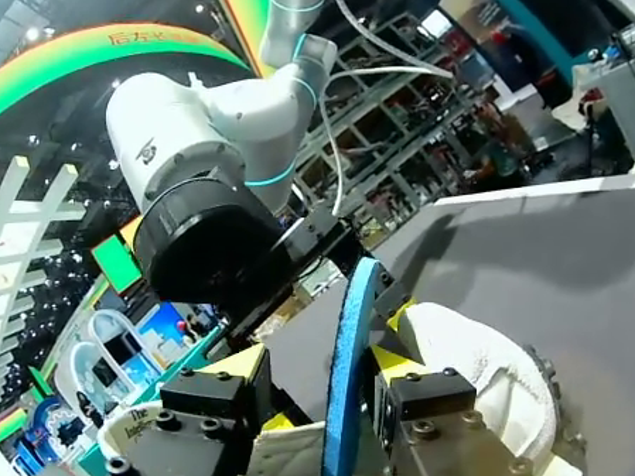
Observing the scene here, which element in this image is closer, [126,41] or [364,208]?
[364,208]

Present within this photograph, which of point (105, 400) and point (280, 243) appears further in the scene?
point (105, 400)

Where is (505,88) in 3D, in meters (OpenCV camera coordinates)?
(2.728, -2.203, 3.340)

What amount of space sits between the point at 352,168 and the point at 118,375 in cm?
513.1

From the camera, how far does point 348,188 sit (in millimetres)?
2186

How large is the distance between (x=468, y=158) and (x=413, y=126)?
1.791 ft

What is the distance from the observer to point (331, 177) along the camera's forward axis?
2.30m

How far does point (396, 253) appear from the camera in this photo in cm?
68.2

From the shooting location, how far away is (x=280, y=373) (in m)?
0.54

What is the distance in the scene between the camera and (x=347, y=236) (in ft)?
0.57

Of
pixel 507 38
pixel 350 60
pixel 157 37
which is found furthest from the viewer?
pixel 157 37

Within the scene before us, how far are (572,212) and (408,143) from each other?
80.49 inches

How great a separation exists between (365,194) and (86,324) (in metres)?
5.56

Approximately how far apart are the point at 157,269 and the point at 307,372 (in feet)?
1.30

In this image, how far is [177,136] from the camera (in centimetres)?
20.1

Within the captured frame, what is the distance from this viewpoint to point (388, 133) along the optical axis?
2192mm

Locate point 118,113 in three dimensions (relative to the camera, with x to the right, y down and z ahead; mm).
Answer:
(-193, -119, 223)

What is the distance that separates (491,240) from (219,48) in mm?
5660

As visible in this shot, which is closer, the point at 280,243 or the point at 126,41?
the point at 280,243

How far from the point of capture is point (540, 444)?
7.1cm

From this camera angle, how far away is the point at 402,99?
7.005 ft

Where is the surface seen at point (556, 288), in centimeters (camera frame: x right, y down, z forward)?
(20.6, 4.5, 19.6)

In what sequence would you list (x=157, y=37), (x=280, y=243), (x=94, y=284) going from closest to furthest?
(x=280, y=243), (x=157, y=37), (x=94, y=284)
